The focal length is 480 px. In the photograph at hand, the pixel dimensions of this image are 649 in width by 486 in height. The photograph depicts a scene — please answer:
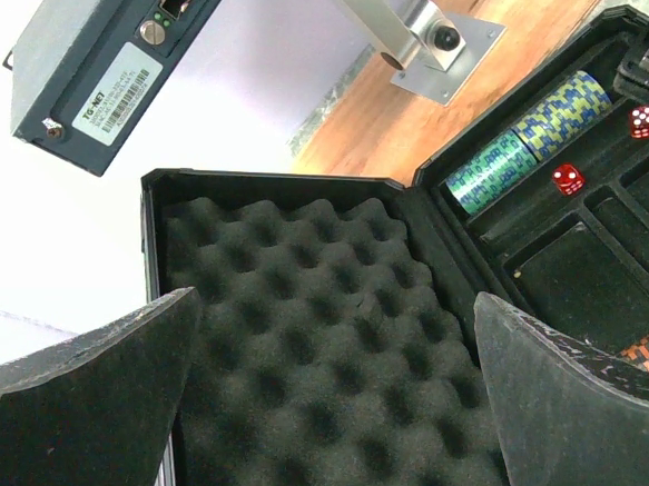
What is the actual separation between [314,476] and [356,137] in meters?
0.40

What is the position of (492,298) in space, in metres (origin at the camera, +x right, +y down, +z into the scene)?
(0.047, 0.016, 0.132)

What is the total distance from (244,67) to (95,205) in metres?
0.26

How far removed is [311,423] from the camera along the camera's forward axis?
10.14 inches

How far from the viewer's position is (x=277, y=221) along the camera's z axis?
1.221 ft

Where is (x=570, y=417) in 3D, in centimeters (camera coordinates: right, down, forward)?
(4.3, 3.1, 8.1)

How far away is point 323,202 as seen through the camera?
1.308 feet

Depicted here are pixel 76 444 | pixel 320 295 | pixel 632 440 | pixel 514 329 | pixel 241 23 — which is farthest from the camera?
pixel 241 23

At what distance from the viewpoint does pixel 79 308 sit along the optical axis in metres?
0.71

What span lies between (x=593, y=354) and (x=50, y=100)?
24.9cm

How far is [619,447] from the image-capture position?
6.6cm

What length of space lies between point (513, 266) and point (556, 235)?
40 millimetres

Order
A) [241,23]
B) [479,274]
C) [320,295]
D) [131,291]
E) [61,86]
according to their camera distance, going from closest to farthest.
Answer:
[61,86]
[320,295]
[479,274]
[241,23]
[131,291]

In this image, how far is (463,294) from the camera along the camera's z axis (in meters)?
0.34

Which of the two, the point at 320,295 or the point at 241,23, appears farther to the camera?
the point at 241,23

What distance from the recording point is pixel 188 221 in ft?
1.12

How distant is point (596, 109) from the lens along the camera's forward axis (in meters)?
0.35

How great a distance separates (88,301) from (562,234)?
2.085 feet

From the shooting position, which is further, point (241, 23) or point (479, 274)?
point (241, 23)

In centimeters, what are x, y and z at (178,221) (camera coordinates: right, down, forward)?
(-10.0, -1.5, 33.8)

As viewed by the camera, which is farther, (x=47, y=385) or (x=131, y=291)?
(x=131, y=291)

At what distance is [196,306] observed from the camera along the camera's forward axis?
153mm

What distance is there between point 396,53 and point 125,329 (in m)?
0.42
